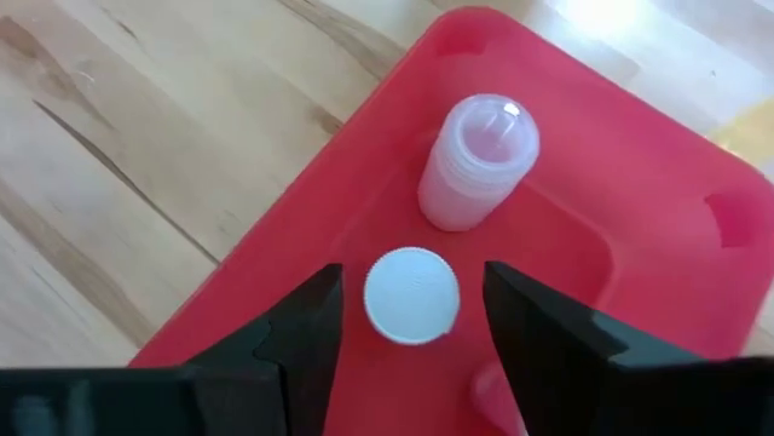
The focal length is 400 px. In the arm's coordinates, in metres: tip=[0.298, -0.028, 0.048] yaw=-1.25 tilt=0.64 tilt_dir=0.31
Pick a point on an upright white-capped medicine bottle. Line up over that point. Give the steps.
Upright white-capped medicine bottle: at (411, 302)
Spot straight below the gripper: (423, 282)
Error right in the image ≈ -0.004 m
Error up in the image ≈ -0.006 m
Image right, in the arm's axes = (cos(yaw), sin(yaw)) = (cos(-1.25), sin(-1.25)) = (0.315, -0.949)
Image up, in the arm's axes = (-sin(yaw), cos(yaw)) = (0.949, 0.315)
Move = error right * image right + error up * image up = -0.004 * (0.315, -0.949) + (-0.006) * (0.949, 0.315) = (-0.007, 0.002) m
Goal = tip + move = (0.298, -0.028) + (-0.007, 0.002) = (0.291, -0.026) m
Length of the move = sqrt((-0.007)^2 + 0.002^2) = 0.007 m
Lined up before the move (within 0.02 m)? 0.007 < 0.02, so yes
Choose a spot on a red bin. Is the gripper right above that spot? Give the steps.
Red bin: at (569, 242)
Spot straight below the gripper: (423, 282)
Error right in the image ≈ 0.070 m
Error up in the image ≈ 0.024 m
Image right, in the arm's axes = (cos(yaw), sin(yaw)) = (cos(-1.25), sin(-1.25)) = (0.315, -0.949)
Image up, in the arm's axes = (-sin(yaw), cos(yaw)) = (0.949, 0.315)
Move = error right * image right + error up * image up = 0.070 * (0.315, -0.949) + 0.024 * (0.949, 0.315) = (0.045, -0.059) m
Goal = tip + move = (0.298, -0.028) + (0.045, -0.059) = (0.343, -0.087) m
Length of the move = sqrt(0.045^2 + (-0.059)^2) = 0.074 m
Lined up (within 0.02 m)? 0.074 >= 0.02, so no
